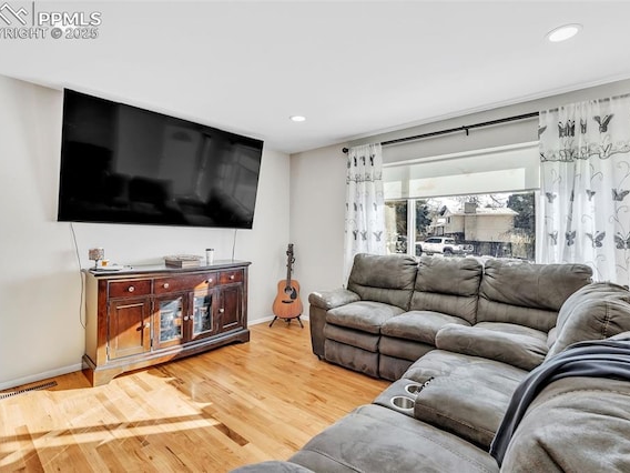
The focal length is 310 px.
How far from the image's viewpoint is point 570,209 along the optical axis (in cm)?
250

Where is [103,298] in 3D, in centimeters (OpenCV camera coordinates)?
(-172, 50, 257)

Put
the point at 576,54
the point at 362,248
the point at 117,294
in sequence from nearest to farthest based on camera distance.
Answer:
the point at 576,54 < the point at 117,294 < the point at 362,248

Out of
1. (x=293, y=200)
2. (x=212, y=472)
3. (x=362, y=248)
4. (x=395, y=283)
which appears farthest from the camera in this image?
(x=293, y=200)

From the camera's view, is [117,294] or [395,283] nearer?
[117,294]

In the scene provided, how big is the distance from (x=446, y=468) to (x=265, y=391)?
1763 mm

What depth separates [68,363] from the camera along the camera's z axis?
2.78 metres

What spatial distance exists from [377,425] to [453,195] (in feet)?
8.73

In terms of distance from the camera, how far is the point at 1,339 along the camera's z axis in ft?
8.09

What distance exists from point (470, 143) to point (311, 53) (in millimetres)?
1900

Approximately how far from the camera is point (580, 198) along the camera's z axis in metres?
2.46

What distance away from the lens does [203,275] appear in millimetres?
3200

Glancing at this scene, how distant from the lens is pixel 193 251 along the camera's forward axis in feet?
12.1

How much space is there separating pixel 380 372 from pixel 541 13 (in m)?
2.61

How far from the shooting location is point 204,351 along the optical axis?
10.7 ft

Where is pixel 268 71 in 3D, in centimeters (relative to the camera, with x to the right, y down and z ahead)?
(-34, -121, 231)

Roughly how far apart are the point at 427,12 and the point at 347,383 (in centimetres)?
263

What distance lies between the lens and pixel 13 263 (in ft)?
8.24

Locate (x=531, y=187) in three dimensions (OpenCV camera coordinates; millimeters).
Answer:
(1951, -444, 2800)

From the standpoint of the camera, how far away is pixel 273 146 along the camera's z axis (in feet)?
14.2

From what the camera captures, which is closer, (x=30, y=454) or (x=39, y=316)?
(x=30, y=454)

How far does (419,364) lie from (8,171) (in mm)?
3356
